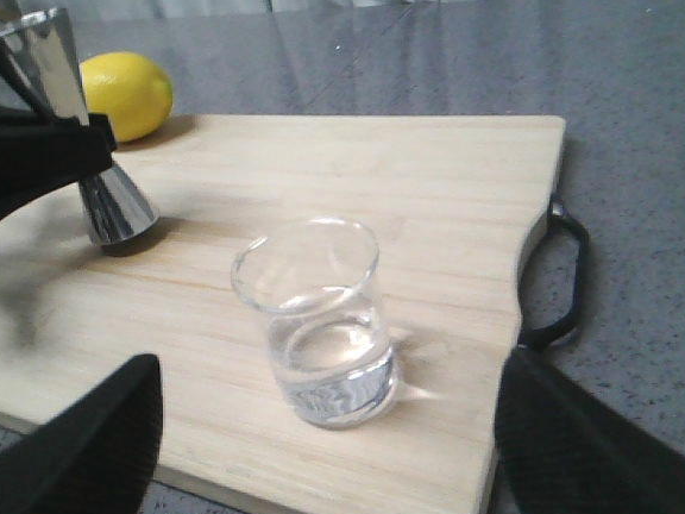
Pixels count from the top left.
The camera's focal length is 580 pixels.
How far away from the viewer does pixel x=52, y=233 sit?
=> roughly 35.6 cm
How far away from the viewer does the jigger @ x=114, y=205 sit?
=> roughly 31.1 cm
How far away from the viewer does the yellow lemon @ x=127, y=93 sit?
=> roughly 40.3 cm
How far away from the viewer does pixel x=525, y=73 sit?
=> roughly 45.7 cm
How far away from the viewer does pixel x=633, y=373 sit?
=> roughly 22.4 cm
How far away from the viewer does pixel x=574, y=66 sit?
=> roughly 45.1 cm
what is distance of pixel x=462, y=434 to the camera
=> roughly 19.6 cm
